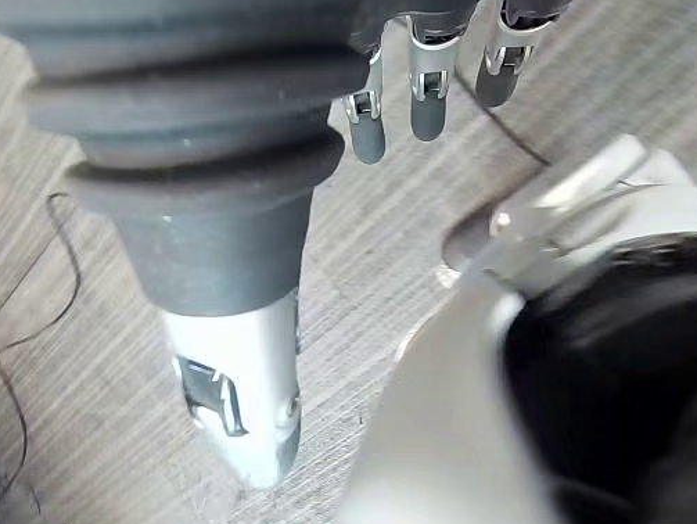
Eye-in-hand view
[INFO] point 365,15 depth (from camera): 66 mm
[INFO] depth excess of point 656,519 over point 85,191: 30 mm
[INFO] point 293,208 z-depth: 79 mm
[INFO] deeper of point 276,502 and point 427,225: Point 276,502
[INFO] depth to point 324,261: 664 mm
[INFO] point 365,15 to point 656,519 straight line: 119 mm
